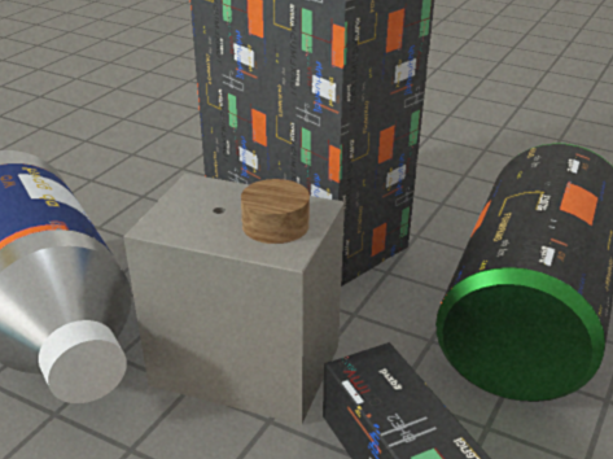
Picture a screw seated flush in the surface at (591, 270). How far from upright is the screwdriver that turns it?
roughly 39 degrees

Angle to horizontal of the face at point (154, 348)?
roughly 90 degrees

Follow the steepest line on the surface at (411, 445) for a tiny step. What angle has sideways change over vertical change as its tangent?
roughly 90 degrees

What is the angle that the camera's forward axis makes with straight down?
roughly 57 degrees

